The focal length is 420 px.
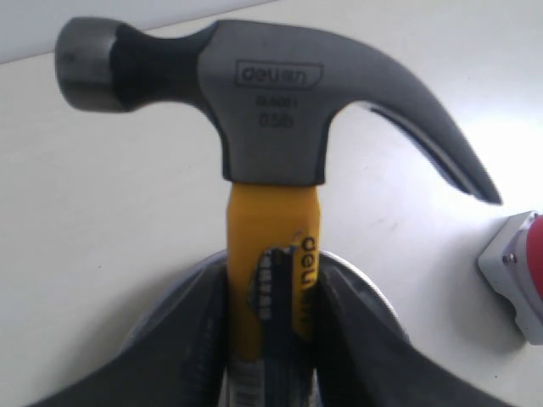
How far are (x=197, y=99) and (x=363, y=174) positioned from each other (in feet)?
0.823

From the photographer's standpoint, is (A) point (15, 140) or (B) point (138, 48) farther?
(A) point (15, 140)

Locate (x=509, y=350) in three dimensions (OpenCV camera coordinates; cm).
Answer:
(19.6, 13.6, 34.4)

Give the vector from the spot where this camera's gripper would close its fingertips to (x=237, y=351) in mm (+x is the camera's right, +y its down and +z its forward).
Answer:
(-10, 12, -10)

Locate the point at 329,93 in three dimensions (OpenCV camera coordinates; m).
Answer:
(0.013, -0.020, 0.094)

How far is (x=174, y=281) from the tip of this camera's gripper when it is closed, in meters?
0.123

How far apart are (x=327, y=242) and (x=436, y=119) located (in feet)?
0.676

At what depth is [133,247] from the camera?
238mm

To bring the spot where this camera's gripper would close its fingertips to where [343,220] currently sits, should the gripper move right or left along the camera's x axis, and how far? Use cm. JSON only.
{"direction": "right", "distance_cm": 5.2}

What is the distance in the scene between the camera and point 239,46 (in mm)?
93

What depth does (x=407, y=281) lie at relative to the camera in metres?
0.319

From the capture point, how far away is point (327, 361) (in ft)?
0.311

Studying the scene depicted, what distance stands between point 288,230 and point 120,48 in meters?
0.058

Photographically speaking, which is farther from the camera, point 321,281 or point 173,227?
point 173,227

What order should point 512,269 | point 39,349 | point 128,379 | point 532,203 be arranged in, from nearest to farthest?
1. point 128,379
2. point 39,349
3. point 512,269
4. point 532,203

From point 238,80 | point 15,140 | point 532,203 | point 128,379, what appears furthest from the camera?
point 532,203

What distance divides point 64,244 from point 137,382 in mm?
183

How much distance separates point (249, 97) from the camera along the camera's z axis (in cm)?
9.3

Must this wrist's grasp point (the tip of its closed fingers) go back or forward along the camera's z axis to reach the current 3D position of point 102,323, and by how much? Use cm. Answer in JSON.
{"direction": "forward", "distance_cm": 10.1}

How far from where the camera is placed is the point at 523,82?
1.548 feet

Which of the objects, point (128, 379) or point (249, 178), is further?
point (249, 178)

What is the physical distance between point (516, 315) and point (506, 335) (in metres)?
0.023

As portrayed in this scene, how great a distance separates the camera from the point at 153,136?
0.860ft

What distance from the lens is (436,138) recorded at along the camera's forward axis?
9.9 cm

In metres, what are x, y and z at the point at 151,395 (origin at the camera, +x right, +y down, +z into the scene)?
(-0.017, 0.030, 0.060)

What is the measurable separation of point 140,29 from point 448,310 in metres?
0.304

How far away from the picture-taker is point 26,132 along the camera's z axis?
231 millimetres
